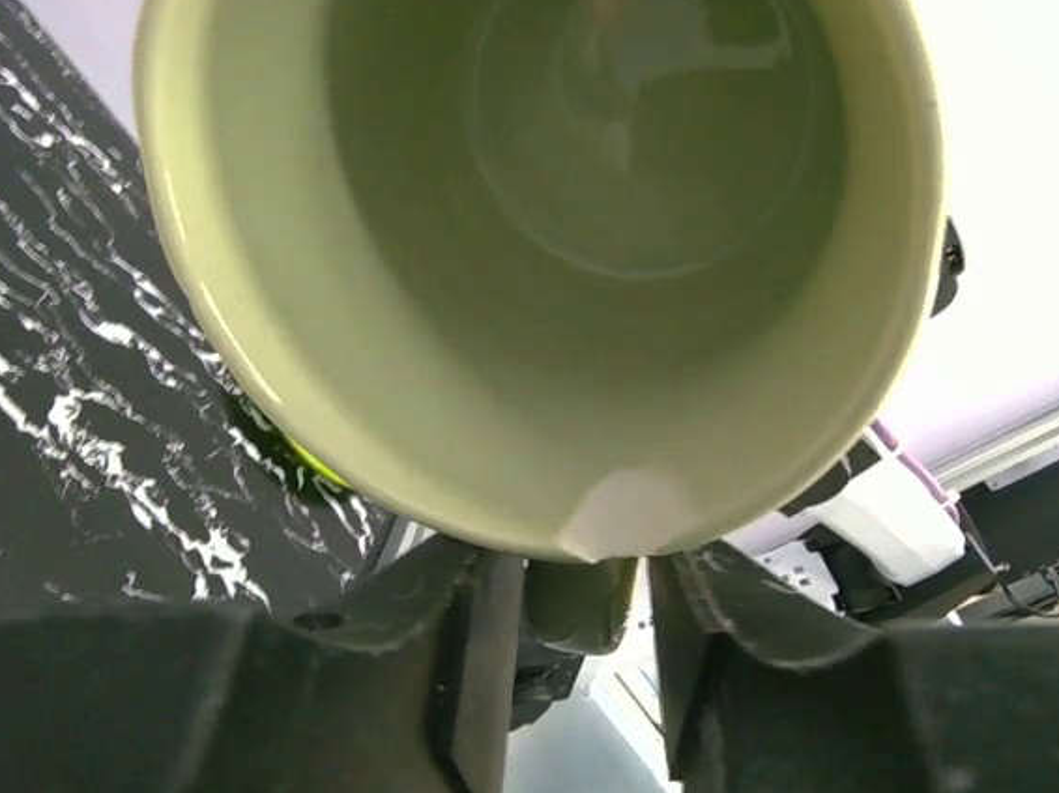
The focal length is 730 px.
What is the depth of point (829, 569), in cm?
52.8
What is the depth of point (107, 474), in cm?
39.2
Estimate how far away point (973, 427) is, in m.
0.78
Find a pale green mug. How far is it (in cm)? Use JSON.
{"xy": [558, 234], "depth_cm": 15.4}
